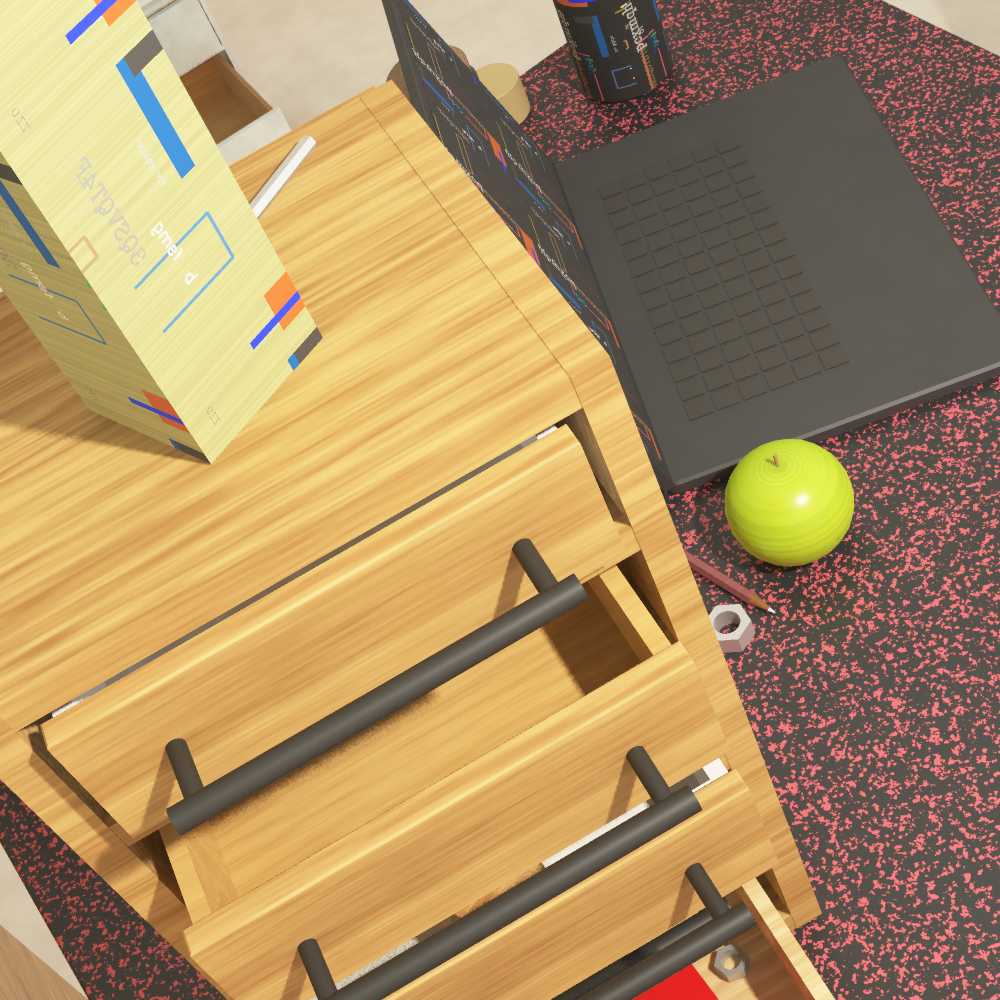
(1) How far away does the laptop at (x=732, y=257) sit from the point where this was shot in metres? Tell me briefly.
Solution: Estimated at 1.252 metres.
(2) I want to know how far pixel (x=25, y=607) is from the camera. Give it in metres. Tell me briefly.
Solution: Estimated at 0.625 metres.
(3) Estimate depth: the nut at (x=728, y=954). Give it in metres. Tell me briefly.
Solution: Looks like 0.916 metres.
